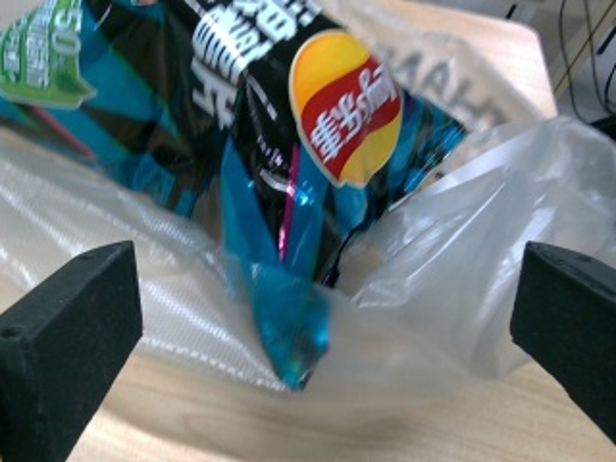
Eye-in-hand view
Q1. From where this photo was taken, how far away is the chip bag at (268, 193)?
A1. Maybe 0.130m.

Q2. depth check: the point at (81, 85) vs the point at (60, 437), which is farther
A2. The point at (81, 85), it's more distant.

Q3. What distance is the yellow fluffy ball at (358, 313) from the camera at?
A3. I can't see the yellow fluffy ball here.

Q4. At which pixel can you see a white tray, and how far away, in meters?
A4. The camera can't see the white tray from here.

Q5. What's the spatial distance between the point at (590, 389) and the point at (328, 416)?
A5. About 0.114m, straight-line.

